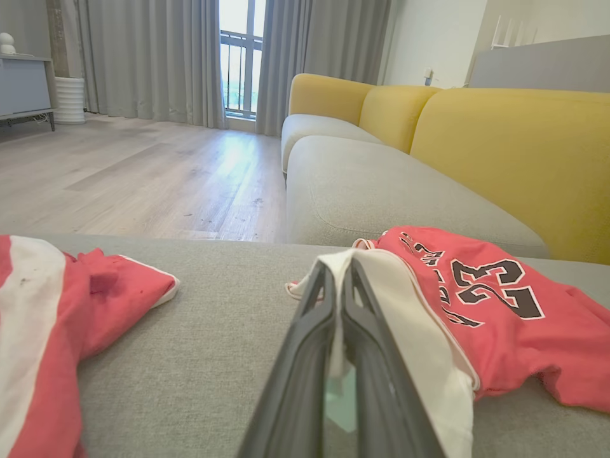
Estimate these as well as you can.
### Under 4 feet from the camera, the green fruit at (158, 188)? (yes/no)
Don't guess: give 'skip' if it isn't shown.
skip

### How far is the yellow backrest at (565, 165) from me, looking through this camera (feet)? Don't guess: give 'skip' if it isn't shown.
2.2

### Please report how much more distance separates the camera from the wooden floor at (121, 172) than from the surface at (222, 287). (in feet)
Don't guess: give 'skip' if it isn't shown.
4.8

